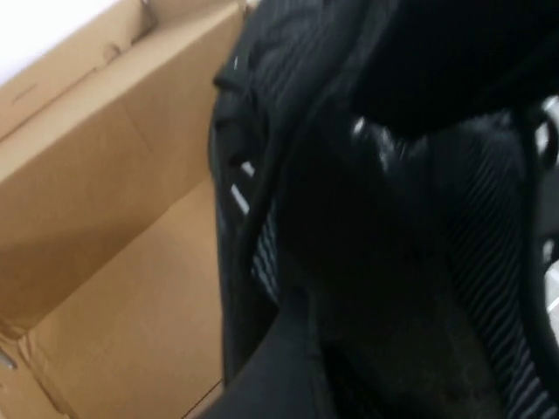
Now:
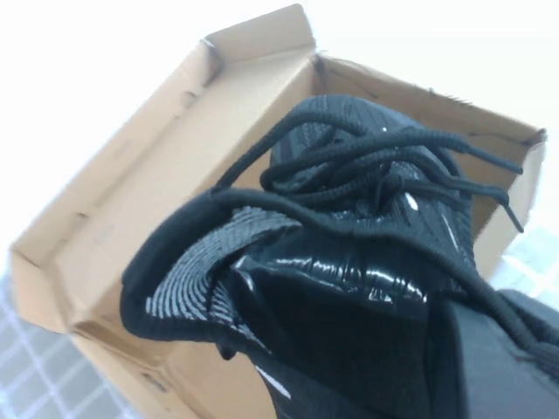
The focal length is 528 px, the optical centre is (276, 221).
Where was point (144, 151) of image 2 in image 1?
[50, 101]
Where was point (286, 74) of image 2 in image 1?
[209, 18]
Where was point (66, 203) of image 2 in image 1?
out of view
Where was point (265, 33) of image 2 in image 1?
out of view
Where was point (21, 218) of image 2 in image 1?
out of view
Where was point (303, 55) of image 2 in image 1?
[232, 0]
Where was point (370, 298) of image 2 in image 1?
moved
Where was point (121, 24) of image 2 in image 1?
out of view
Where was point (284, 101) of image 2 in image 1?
[203, 47]
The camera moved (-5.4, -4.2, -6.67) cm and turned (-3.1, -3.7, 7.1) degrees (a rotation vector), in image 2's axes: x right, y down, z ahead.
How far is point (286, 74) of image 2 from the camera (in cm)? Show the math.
In image 1: (209, 18)
Lens distortion: small
With the camera's turn undone = (209, 18) rotated by (3.1, 3.7, -7.1) degrees = (216, -6)
Parallax in y = -6 - 74 = -80 px
Pixels from centre = -6 - 221 = -227 px
Depth = (focal length * move down - pixels from centre * move ahead) / parallax = (528 * (-4.2) - (-227) * (-6.67)) / (-80) = (-2217.6 - 1514.09) / (-80) = -3731.69 / (-80) = 46.6 cm
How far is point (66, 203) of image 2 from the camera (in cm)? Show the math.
In image 1: out of view, so can't triangulate
Depth ~ 56.9 cm
